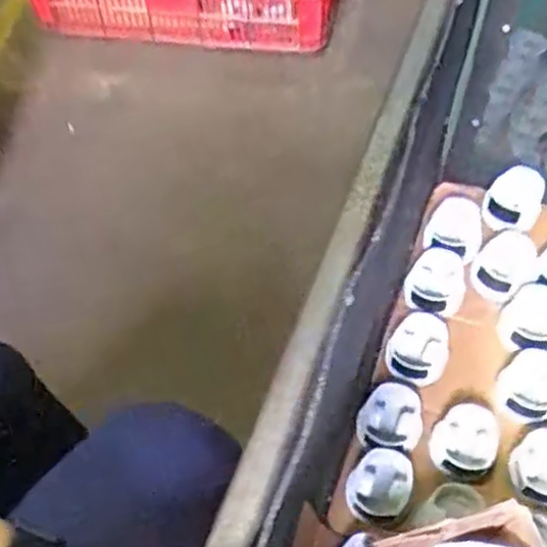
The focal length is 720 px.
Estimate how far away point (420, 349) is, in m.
0.865
